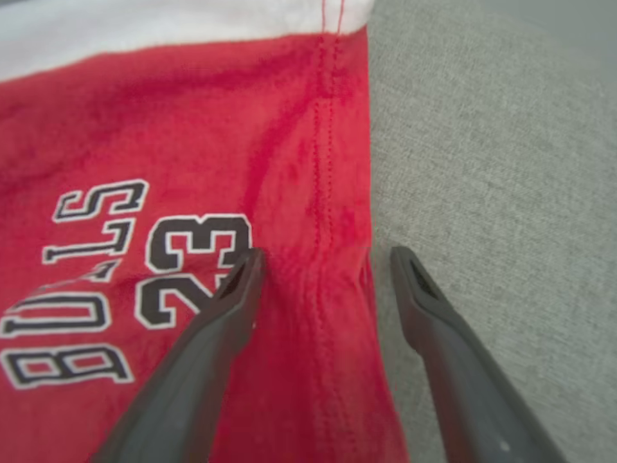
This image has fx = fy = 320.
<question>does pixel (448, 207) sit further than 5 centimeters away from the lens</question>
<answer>yes</answer>
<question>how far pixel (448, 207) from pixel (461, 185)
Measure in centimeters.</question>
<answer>1.1 centimeters</answer>
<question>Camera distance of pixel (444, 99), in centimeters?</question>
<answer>12.8 centimeters</answer>
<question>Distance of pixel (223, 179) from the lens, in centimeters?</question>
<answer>11.1 centimeters</answer>
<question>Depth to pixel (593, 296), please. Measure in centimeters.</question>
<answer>11.3 centimeters</answer>
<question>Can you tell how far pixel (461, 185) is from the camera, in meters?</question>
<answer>0.117 meters</answer>
